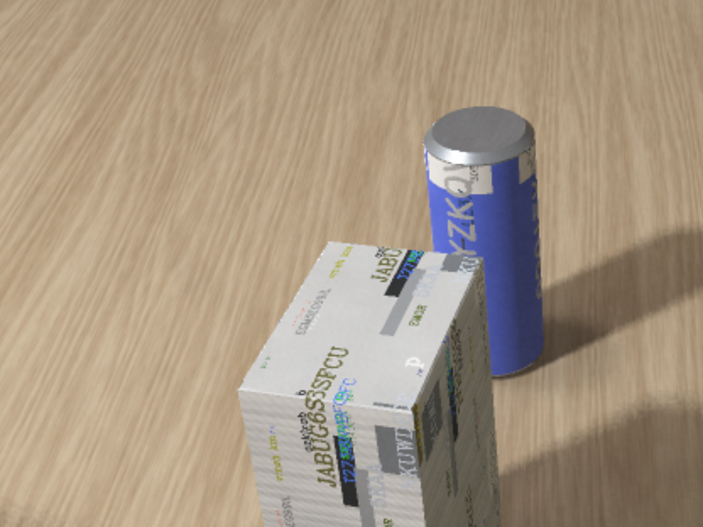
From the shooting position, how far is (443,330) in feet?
1.60

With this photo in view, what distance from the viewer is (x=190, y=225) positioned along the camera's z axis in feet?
2.85

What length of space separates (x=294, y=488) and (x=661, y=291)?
33.1 centimetres

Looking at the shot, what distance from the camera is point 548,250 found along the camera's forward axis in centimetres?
80.3

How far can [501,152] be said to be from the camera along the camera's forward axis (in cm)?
64.0

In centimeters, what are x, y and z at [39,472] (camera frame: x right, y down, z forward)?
(-15.3, 10.3, 69.5)

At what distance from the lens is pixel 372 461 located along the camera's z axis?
1.556 ft

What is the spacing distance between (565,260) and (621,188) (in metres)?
0.08

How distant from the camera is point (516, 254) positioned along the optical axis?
0.67 meters

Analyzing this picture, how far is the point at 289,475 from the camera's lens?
0.49 m

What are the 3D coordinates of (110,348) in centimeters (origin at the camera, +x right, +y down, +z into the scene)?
(-13.2, 4.7, 77.2)

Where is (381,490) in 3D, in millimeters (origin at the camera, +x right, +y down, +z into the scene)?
(10, 78, 481)

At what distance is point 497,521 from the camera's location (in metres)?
0.59

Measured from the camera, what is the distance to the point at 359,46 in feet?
3.46
